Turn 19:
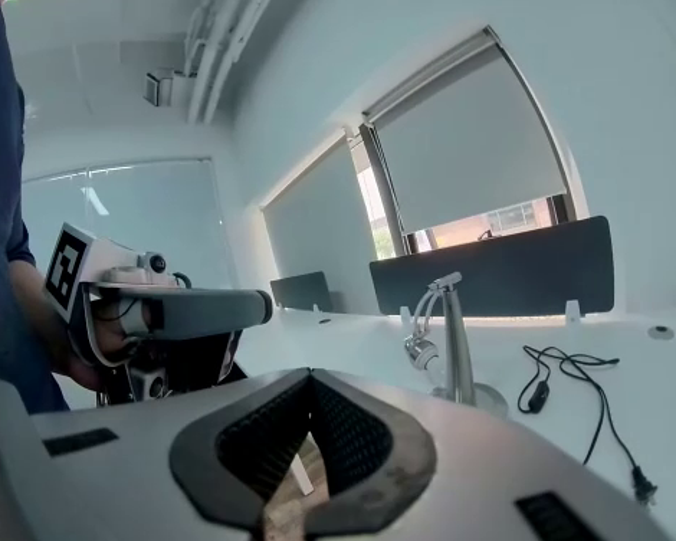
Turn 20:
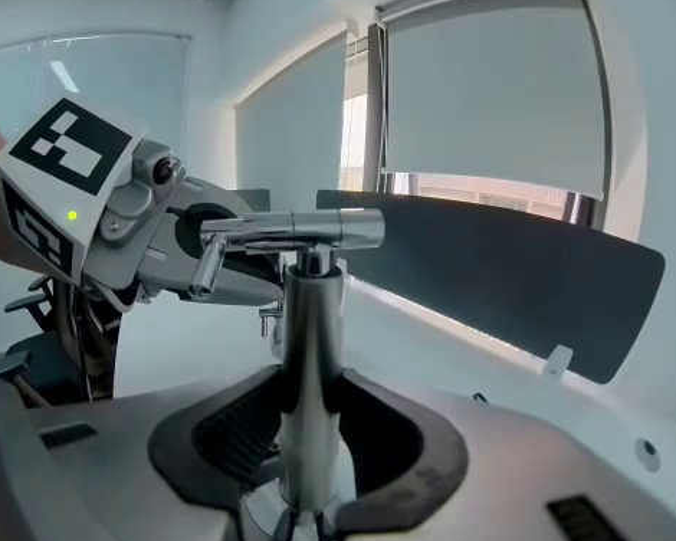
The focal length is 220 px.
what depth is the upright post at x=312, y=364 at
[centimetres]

8.3 cm.

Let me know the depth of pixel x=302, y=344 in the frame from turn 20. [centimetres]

8.1 cm.

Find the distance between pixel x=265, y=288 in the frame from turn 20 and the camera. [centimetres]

14.5 cm.

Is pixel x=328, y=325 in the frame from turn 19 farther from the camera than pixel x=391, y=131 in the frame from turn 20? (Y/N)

Y.

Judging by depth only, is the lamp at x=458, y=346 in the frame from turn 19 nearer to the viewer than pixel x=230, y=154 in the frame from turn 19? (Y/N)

Y.

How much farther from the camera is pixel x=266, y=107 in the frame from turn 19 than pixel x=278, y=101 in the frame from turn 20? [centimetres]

35.6 cm.

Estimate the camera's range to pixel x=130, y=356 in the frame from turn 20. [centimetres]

26.5 cm.

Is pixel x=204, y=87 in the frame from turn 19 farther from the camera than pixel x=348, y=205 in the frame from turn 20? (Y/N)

Y.

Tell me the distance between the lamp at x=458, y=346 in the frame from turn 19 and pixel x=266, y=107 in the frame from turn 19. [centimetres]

188.1 cm.

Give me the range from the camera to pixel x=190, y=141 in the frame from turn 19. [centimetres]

166.1 cm.

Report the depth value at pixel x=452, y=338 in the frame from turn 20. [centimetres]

41.5 cm.

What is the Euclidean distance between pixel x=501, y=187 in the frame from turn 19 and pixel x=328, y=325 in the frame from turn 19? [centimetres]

94.1 cm.

